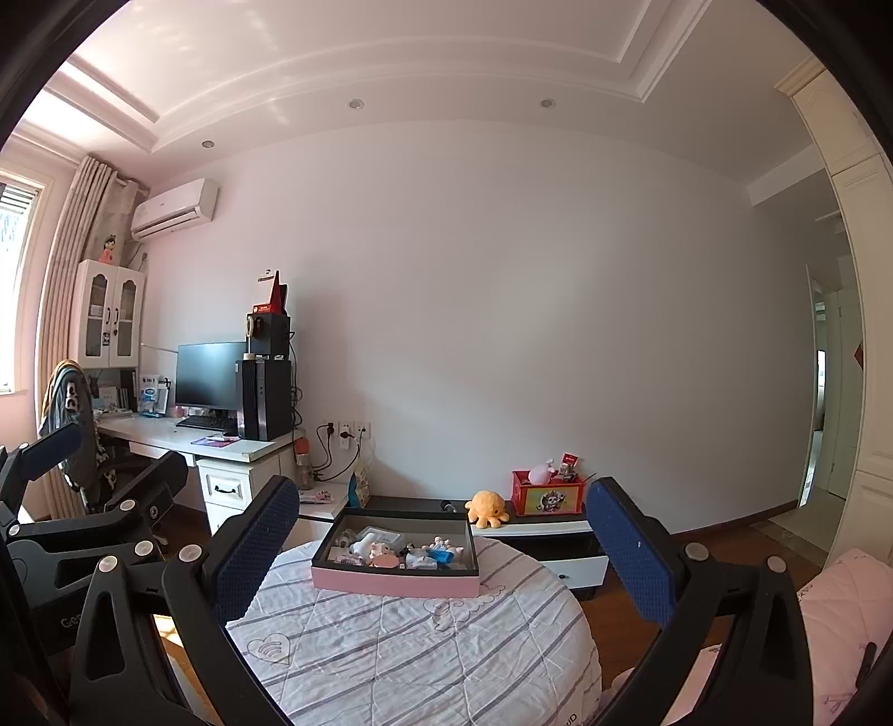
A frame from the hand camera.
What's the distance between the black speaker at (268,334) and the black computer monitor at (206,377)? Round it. roughly 54 cm
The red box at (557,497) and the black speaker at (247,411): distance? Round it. roughly 148 cm
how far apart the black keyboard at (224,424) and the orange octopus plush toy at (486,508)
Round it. roughly 139 cm
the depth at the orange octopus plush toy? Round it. roughly 140 cm
